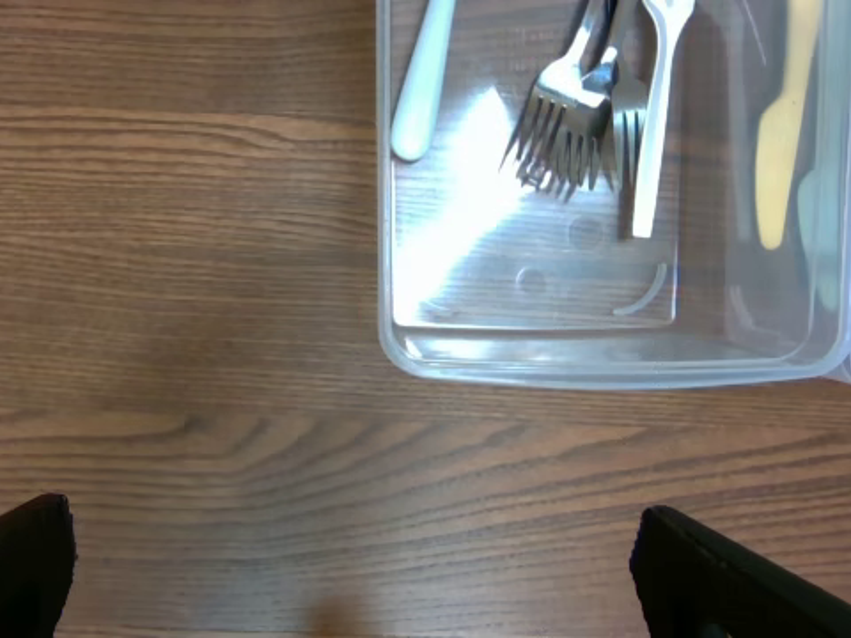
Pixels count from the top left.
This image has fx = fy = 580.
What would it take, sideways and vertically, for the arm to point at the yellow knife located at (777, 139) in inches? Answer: right: 9.0 inches, up: 1.0 inches
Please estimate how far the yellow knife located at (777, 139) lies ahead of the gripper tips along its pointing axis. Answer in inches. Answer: roughly 9.9 inches
